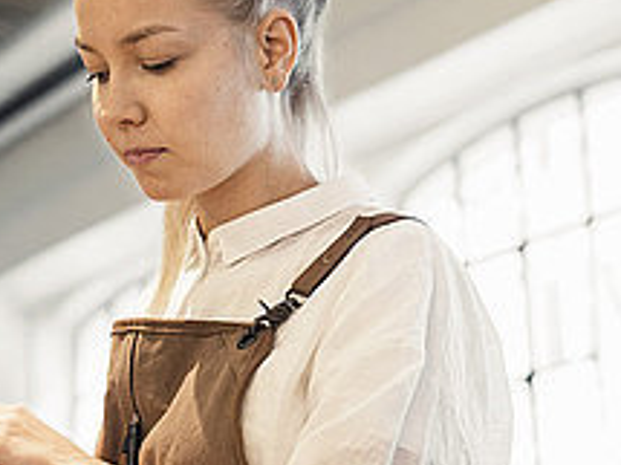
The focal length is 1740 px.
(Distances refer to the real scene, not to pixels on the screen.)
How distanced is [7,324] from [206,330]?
566cm

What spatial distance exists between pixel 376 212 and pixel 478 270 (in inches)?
155

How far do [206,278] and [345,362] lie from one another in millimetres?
292

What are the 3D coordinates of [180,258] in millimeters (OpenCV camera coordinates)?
(-120, 25, 1646)

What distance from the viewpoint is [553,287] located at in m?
5.04

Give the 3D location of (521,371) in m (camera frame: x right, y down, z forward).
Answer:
(0.62, 0.41, 5.12)

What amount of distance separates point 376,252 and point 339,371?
123mm

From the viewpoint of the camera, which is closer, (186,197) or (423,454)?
(423,454)

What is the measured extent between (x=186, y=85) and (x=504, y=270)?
389 cm

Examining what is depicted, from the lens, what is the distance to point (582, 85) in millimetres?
4965

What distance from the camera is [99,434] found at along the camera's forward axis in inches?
59.3

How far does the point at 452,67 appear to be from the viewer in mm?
5200

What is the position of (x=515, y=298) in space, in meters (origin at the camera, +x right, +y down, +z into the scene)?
(0.61, 0.20, 5.19)

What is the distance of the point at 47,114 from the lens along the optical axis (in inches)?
267

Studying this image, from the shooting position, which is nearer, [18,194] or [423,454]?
[423,454]

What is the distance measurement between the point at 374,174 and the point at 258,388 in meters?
4.32

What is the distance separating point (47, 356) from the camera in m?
7.01

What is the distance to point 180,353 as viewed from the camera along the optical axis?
1.43 metres

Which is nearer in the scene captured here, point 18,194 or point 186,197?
point 186,197

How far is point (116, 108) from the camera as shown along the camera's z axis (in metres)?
1.45

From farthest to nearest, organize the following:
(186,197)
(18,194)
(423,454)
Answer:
(18,194) > (186,197) > (423,454)

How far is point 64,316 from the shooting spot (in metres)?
7.00

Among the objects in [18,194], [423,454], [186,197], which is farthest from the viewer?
[18,194]
